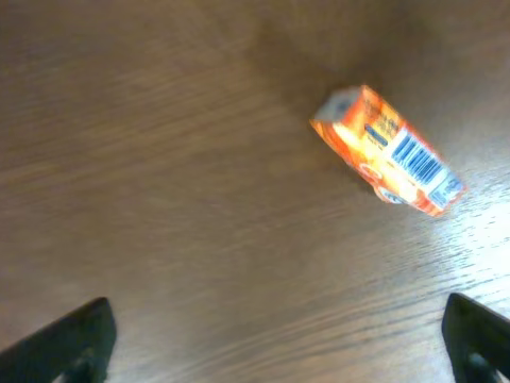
depth to the snack bag @ <367, 132>: 15.6 centimeters
gripper centering move for the snack bag @ <367, 132>: right 3.9 centimeters / up 2.8 centimeters
